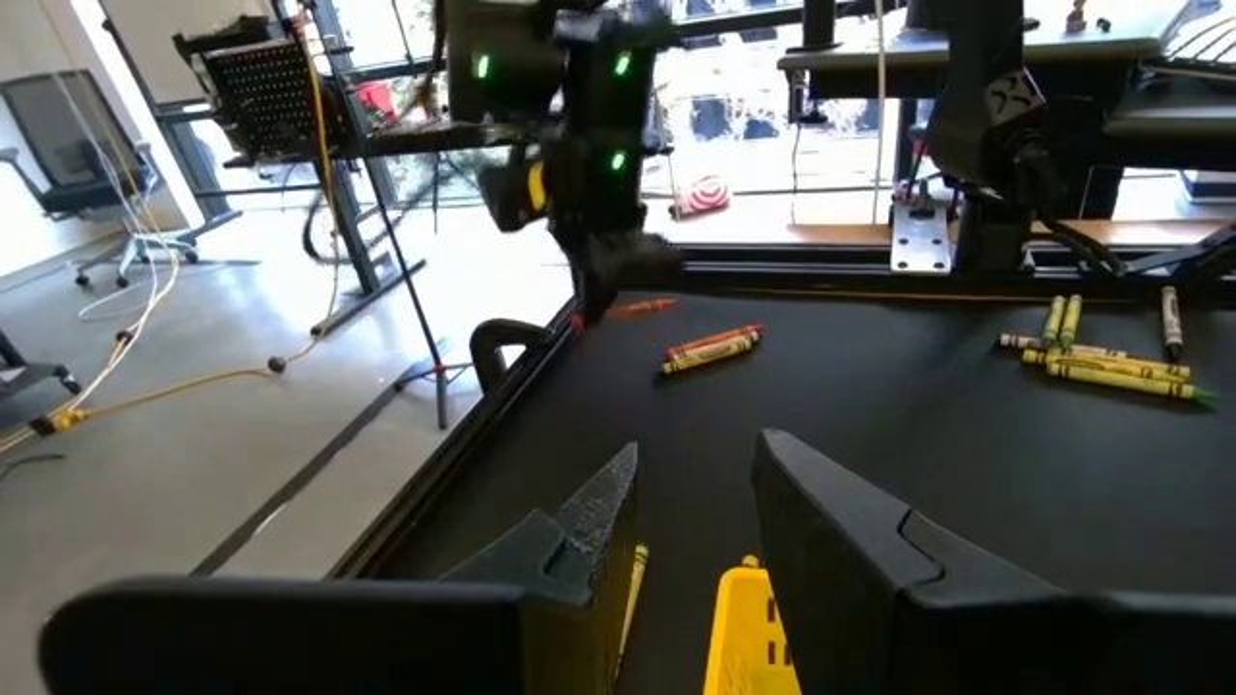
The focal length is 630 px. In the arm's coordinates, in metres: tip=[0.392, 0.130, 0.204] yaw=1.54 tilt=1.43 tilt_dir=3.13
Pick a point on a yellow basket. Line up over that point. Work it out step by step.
Yellow basket: at (748, 649)
Spot straight below the gripper: below the image
Gap right in the image ≈ 0.021 m
Gap up in the image ≈ 0.096 m
Image right, in the arm's axes = (cos(yaw), sin(yaw)) = (cos(1.54), sin(1.54)) = (0.031, 1.000)
Image up, in the arm's axes = (-sin(yaw), cos(yaw)) = (-1.000, 0.031)
Move = gap right × image right + gap up × image up = 0.021 × (0.031, 1.000) + 0.096 × (-1.000, 0.031) = (-0.095, 0.024) m
New position = tip + move = (0.392, 0.130) + (-0.095, 0.024) = (0.297, 0.154) m
Distance to move = √((-0.095)² + 0.024²) = 0.098 m
Lined up before moving (within 0.02 m)? 0.098 ≥ 0.02, so no
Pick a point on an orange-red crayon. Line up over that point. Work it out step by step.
Orange-red crayon: at (754, 331)
Spot straight below the gripper: below the image
Gap right in the image ≈ 0.076 m
Gap up in the image ≈ 0.394 m
Image right, in the arm's axes = (cos(yaw), sin(yaw)) = (cos(1.54), sin(1.54)) = (0.031, 1.000)
Image up, in the arm's axes = (-sin(yaw), cos(yaw)) = (-1.000, 0.031)
Move = gap right × image right + gap up × image up = 0.076 × (0.031, 1.000) + 0.394 × (-1.000, 0.031) = (-0.392, 0.088) m
New position = tip + move = (0.392, 0.130) + (-0.392, 0.088) = (0.000, 0.218) m
Distance to move = √((-0.392)² + 0.088²) = 0.402 m
Lined up before moving (within 0.02 m)? 0.402 ≥ 0.02, so no
